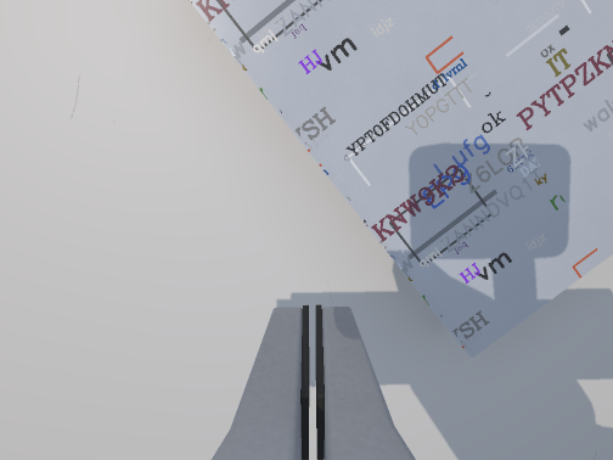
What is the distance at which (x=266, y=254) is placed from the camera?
228 mm

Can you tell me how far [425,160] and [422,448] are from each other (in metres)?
0.14

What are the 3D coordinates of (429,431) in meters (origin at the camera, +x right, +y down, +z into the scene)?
(0.057, 0.093, 0.248)

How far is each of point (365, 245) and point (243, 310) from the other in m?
0.06

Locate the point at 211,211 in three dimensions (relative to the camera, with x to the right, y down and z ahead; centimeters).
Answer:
(-3.9, -0.8, 22.3)

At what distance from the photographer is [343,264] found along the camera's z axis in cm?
22.9

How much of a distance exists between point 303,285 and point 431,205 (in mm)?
67

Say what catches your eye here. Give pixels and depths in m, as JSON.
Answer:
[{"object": "book", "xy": [462, 99], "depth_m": 0.190}]

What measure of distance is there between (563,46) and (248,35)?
0.11 metres

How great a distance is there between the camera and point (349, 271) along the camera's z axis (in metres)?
0.23

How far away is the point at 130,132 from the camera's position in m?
0.21

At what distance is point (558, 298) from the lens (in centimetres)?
23.5

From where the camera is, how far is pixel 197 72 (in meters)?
0.21

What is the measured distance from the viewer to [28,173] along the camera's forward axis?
0.22 meters

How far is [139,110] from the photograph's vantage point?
21.4cm
